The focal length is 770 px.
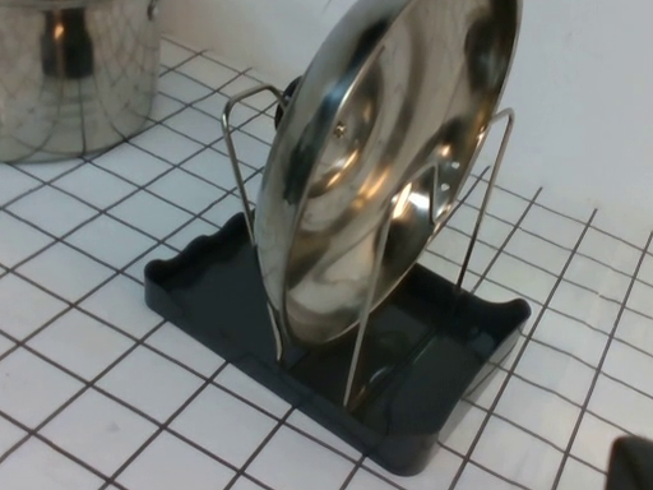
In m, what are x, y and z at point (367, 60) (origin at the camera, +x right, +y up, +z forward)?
(0.016, 0.071, 0.302)

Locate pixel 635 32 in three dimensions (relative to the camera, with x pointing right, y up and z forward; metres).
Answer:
(0.228, 0.156, 0.576)

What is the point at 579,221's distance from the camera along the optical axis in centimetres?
63.4

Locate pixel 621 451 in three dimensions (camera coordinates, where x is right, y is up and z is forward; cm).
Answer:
(4.2, -2.9, 10.8)

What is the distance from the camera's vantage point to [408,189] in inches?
18.08

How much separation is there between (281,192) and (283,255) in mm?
29

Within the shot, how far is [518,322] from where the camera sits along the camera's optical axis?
0.475 meters

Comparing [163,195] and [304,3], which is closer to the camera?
[163,195]

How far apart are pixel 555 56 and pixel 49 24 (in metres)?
0.369

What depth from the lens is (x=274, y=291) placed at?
0.349 m

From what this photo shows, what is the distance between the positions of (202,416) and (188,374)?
3.1 centimetres

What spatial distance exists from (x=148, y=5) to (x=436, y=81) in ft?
0.792

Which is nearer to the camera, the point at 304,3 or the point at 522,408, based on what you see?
the point at 522,408

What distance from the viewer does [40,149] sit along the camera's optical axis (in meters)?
0.558

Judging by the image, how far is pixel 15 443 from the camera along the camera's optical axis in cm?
38.6

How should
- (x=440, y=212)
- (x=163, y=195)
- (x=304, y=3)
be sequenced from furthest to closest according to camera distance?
(x=304, y=3)
(x=163, y=195)
(x=440, y=212)

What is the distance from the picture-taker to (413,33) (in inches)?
15.25

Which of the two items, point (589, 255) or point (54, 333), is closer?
point (54, 333)

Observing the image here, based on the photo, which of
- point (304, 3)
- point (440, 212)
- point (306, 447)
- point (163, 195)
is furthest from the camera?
point (304, 3)

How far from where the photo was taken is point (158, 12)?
1.904ft

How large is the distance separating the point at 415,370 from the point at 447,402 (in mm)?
29

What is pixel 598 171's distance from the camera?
0.643 meters

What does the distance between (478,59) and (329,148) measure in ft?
0.313
